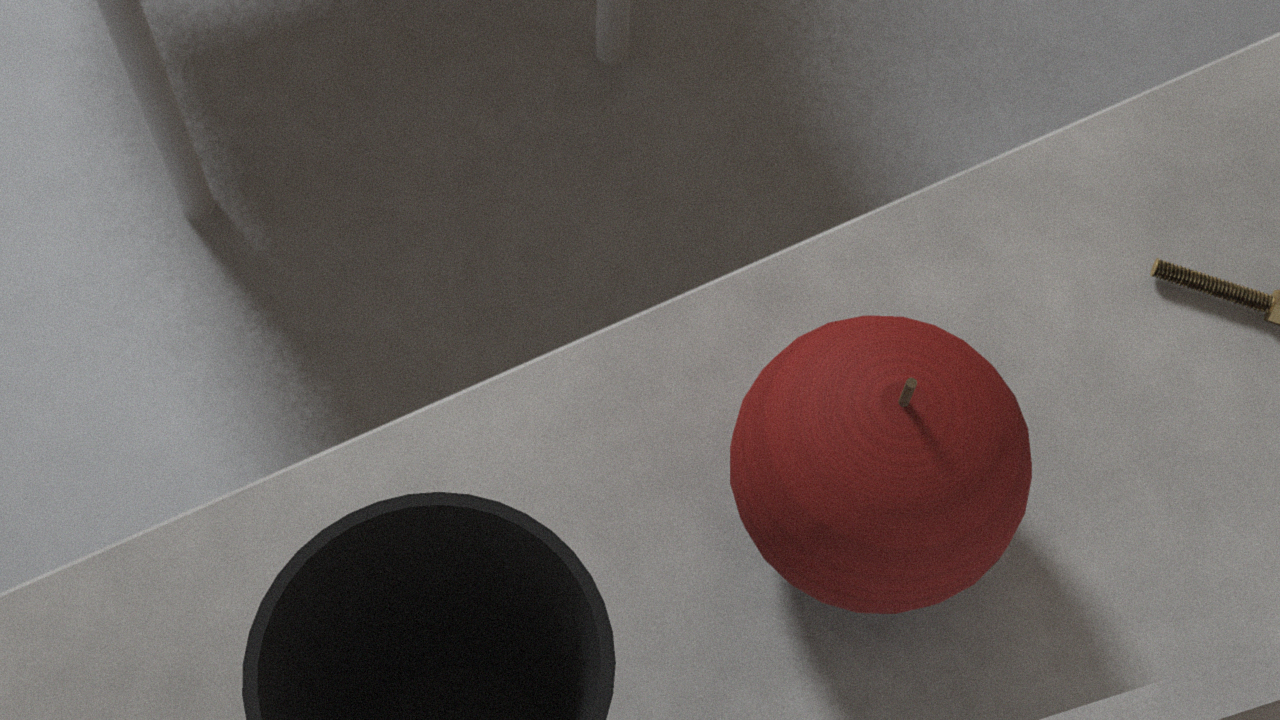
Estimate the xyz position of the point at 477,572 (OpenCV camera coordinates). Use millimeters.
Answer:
(-37, 48, 356)

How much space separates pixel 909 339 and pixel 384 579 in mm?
136

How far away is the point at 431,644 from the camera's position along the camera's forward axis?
38.5 cm

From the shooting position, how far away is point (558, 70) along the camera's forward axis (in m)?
1.370

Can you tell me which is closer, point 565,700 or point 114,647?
point 565,700

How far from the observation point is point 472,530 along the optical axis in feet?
1.117

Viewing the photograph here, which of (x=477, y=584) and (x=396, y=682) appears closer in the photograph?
(x=477, y=584)

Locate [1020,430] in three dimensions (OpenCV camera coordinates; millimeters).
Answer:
(92, 17, 377)

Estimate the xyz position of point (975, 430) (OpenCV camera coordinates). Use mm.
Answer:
(78, 16, 365)

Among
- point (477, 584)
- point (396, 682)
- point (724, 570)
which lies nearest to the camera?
point (477, 584)

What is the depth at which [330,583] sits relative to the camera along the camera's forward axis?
13.34 inches

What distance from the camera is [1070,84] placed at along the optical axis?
1381mm

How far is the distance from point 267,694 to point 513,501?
0.117 meters

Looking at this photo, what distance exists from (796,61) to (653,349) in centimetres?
98.1

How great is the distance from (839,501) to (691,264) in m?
0.926

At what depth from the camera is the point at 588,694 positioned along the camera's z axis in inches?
13.05

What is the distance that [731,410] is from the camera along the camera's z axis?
43.9cm

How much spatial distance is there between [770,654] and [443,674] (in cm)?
8.4

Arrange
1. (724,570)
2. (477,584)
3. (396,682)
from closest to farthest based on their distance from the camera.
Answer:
1. (477,584)
2. (396,682)
3. (724,570)

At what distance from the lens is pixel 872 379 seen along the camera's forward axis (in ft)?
1.206

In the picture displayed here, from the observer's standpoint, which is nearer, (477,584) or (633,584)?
(477,584)

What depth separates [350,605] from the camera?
351 millimetres

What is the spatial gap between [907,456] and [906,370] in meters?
0.022
